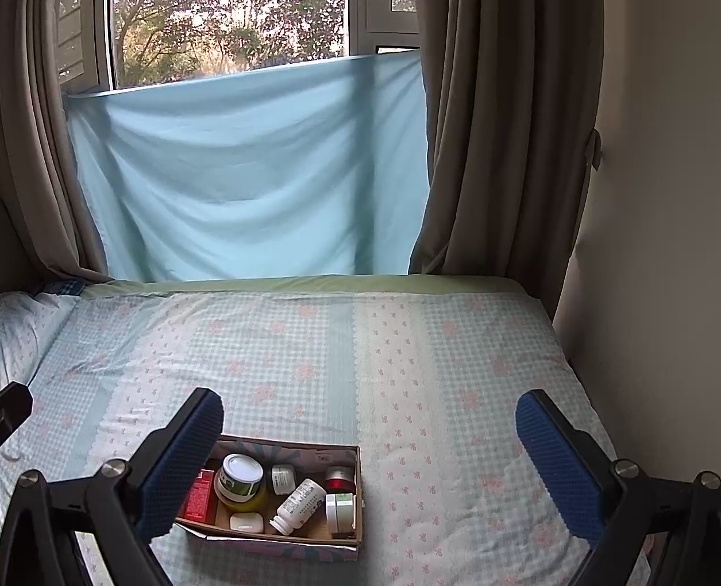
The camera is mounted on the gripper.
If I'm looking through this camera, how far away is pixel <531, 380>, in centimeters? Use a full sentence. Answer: The range from the camera to pixel <531, 380> is 70.8 centimeters.
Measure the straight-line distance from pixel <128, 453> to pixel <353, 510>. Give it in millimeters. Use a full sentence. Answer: Pixel <353, 510> lies at a distance from pixel <128, 453> of about 488 millimeters.
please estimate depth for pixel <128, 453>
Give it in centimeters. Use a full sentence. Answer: Pixel <128, 453> has a depth from the camera of 56.6 centimeters.
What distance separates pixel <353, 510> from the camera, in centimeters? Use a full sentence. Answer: From the viewpoint of this photo, pixel <353, 510> is 46.4 centimeters away.
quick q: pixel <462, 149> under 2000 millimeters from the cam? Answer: Yes.
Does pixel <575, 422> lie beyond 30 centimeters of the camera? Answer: Yes.
